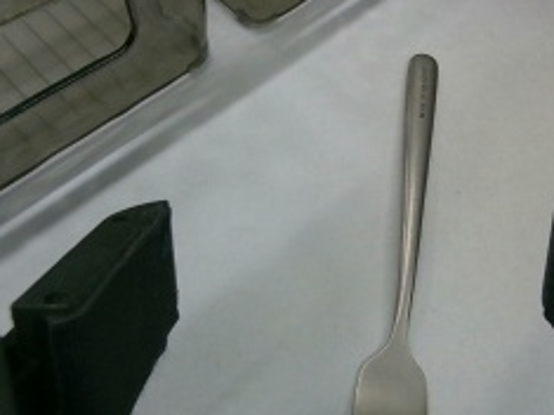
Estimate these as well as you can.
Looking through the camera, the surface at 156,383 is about 161 millimetres away.
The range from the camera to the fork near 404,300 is 176 millimetres.
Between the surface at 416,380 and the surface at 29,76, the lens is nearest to the surface at 416,380.
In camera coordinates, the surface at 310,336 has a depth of 170 millimetres.
